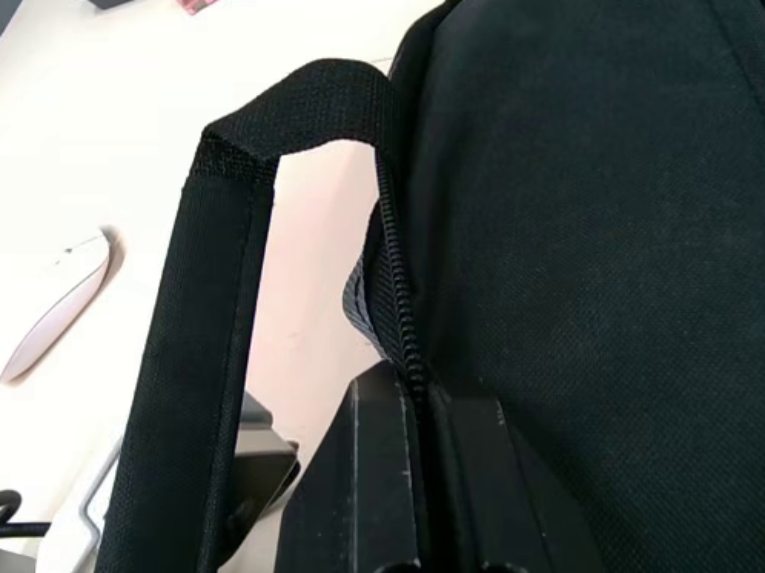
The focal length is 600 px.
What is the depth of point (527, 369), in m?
0.10
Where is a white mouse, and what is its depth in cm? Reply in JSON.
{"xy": [69, 281], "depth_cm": 33.6}
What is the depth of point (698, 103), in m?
0.12
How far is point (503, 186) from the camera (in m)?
0.13
